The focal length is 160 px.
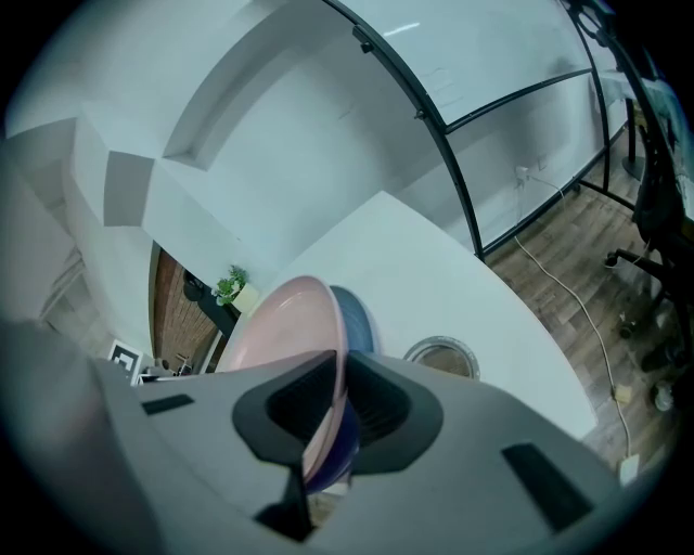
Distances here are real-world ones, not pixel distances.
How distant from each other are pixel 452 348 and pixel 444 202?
76.7cm

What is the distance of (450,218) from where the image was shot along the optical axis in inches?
27.99

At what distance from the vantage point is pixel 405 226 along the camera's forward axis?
287mm

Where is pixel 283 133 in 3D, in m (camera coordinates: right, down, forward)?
(-0.246, -0.544, 0.504)

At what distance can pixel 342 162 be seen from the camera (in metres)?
0.58

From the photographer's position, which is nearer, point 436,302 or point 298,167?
point 436,302

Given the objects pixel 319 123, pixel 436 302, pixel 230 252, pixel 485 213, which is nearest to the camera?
pixel 436 302

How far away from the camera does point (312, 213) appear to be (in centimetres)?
70.0

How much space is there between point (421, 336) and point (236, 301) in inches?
27.32

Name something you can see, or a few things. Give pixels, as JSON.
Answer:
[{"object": "blue plate", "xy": [355, 309]}]

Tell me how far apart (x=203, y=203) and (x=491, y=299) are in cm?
82.8

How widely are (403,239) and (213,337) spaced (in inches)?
66.22

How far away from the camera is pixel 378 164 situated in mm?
586

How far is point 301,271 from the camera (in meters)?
0.49

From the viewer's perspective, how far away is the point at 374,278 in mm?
251

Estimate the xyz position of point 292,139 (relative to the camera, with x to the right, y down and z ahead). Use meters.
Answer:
(-0.212, -0.524, 0.520)

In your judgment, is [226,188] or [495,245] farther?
[226,188]

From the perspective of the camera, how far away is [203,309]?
3.190 ft
